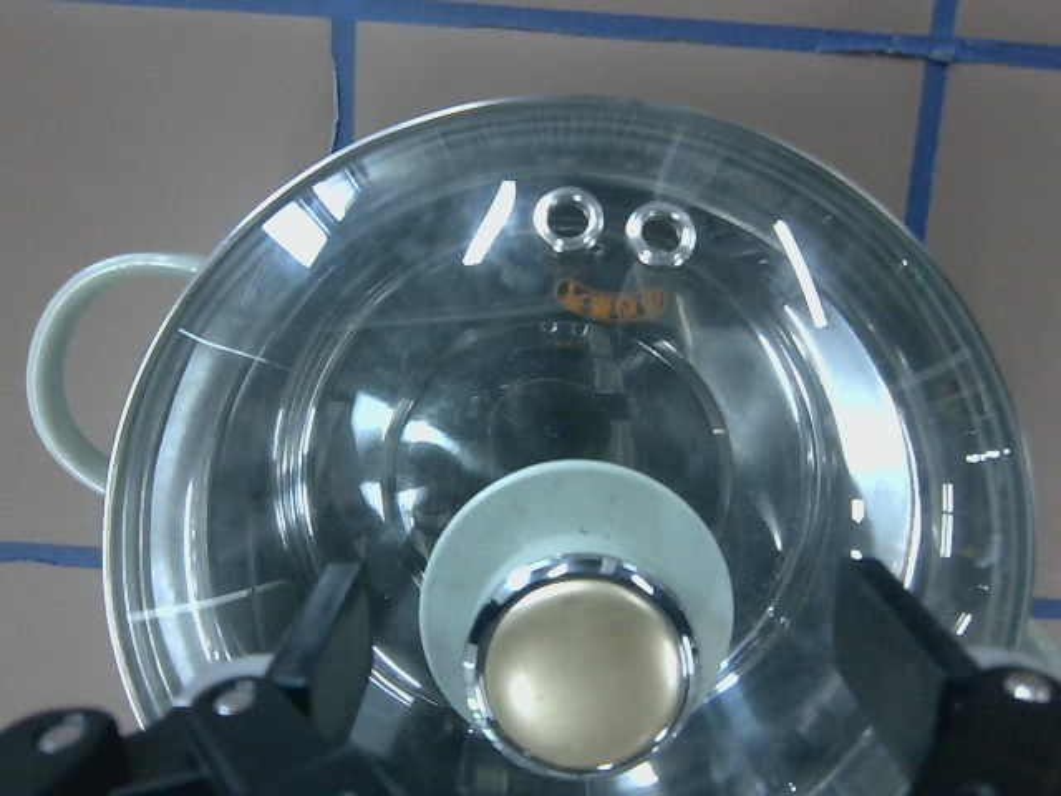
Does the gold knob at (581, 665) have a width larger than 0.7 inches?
Yes.
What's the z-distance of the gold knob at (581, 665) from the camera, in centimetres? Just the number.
14.1
